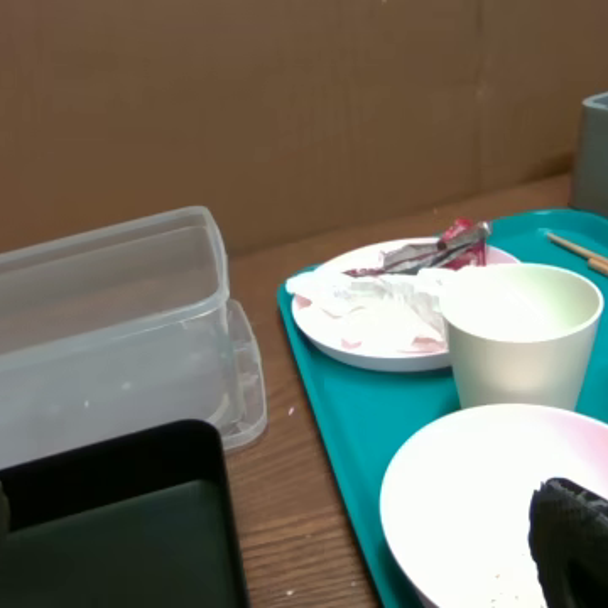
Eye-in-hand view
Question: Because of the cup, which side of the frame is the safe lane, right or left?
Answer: Left

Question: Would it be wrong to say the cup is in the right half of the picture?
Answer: No

